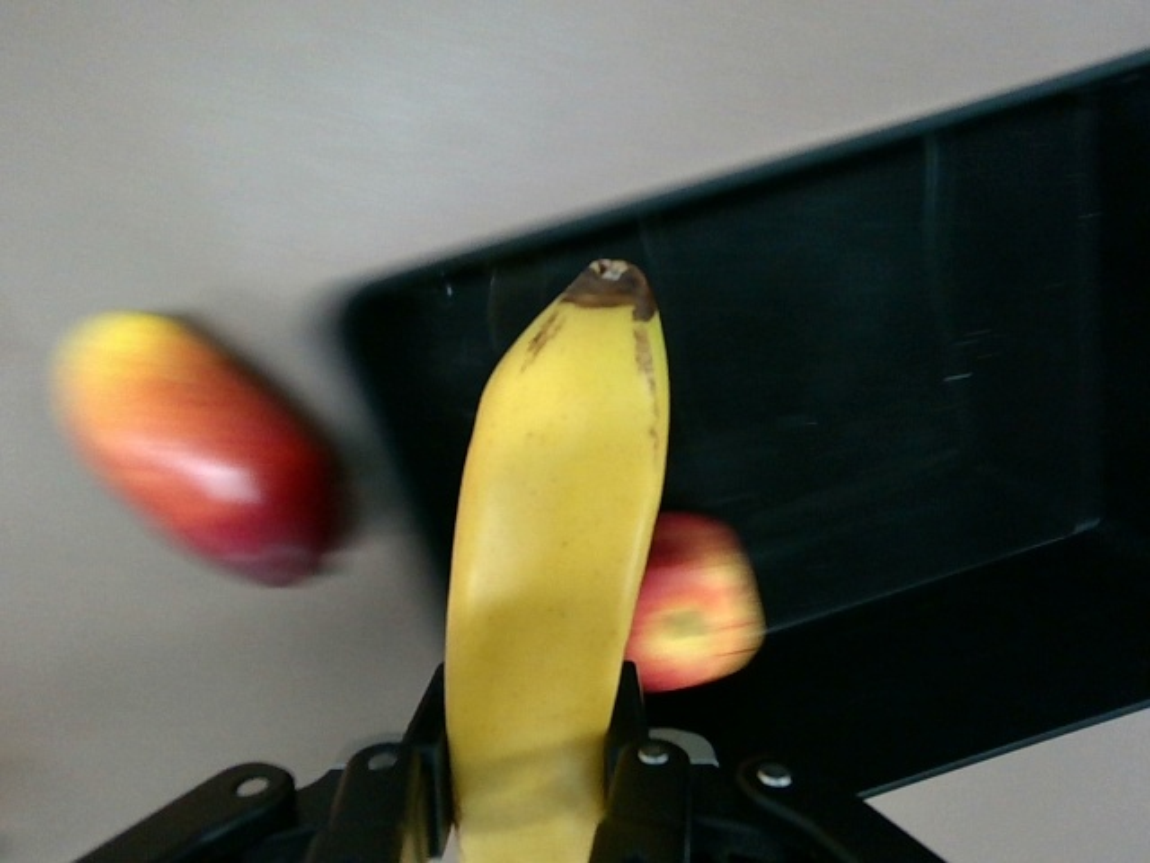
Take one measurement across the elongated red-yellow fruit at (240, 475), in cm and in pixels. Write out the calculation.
Physical size ≈ 13.6 cm
Endpoints: (71, 335), (332, 552)
Size in pixels = √((332 - 71)² + (552 - 335)²) = 339 px
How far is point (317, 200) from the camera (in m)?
0.271
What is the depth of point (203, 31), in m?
0.249
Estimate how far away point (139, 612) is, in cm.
31.7
